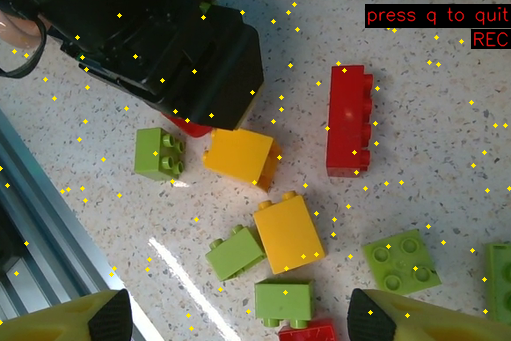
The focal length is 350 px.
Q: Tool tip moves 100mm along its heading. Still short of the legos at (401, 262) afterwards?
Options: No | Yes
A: No
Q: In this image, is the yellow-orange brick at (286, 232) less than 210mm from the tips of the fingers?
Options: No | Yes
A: Yes
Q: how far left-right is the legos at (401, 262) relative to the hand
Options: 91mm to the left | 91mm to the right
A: 91mm to the right
